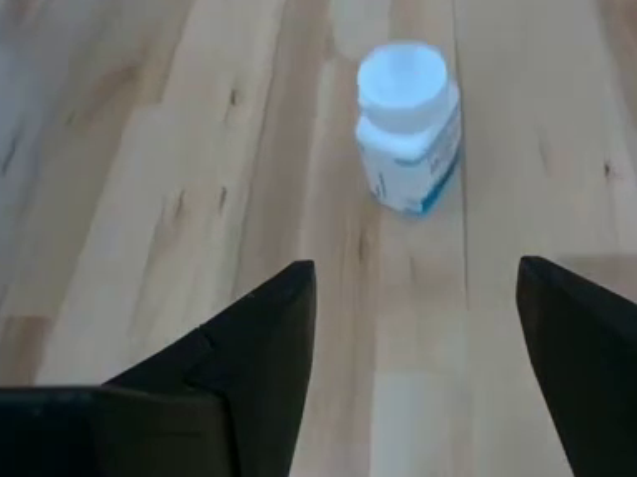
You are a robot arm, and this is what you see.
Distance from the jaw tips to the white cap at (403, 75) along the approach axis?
13.8 centimetres.
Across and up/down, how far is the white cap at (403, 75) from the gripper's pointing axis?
0.5 centimetres right; 2.3 centimetres up.
